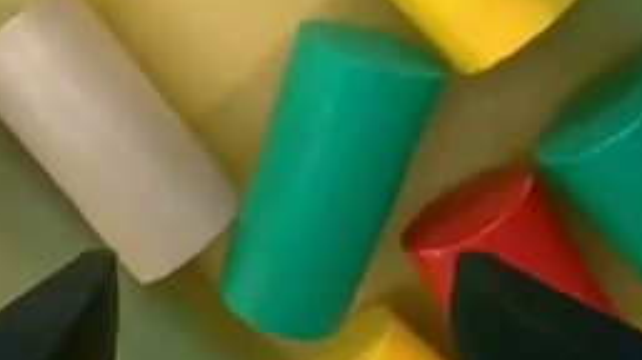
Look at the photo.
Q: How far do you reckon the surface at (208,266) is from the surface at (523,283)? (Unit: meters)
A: 0.113m
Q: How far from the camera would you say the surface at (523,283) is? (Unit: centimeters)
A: 9.8cm
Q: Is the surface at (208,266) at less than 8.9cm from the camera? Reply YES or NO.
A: NO
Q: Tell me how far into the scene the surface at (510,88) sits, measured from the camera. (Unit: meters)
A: 0.177m
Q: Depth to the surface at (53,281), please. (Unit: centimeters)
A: 9.0cm
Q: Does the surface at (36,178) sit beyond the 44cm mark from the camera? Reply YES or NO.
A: NO
